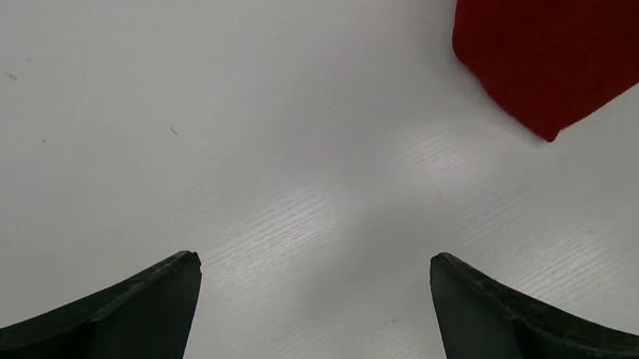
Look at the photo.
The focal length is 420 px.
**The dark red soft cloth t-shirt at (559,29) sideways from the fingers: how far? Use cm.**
Right by 18.3 cm.

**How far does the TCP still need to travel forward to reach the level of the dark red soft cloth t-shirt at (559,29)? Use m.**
0.229 m.

